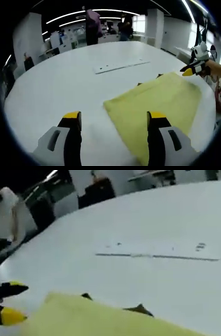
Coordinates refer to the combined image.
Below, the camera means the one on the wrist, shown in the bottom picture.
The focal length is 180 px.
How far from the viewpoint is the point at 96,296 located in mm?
297

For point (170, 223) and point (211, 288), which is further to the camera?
point (170, 223)

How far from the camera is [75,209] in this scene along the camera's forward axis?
1.67 metres

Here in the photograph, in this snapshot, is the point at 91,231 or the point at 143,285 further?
the point at 91,231

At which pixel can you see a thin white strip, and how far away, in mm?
[159, 251], 322 mm

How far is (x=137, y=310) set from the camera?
21.7 cm

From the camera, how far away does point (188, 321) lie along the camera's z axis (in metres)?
0.17

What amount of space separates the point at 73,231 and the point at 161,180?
2.65m

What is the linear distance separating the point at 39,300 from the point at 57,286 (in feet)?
0.20

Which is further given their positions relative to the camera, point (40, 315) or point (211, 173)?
point (211, 173)

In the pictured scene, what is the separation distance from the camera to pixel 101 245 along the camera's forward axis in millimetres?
484

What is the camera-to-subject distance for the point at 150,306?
0.715 feet

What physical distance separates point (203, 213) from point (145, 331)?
1.115ft

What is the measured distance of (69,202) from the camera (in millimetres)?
1727

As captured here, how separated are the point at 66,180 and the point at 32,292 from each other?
3464mm

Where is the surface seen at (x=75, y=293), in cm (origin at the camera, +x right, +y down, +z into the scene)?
(-6.9, 7.3, 33.9)

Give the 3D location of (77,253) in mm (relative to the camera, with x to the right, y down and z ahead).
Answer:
(-97, -1, 529)

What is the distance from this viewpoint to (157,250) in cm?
33.0
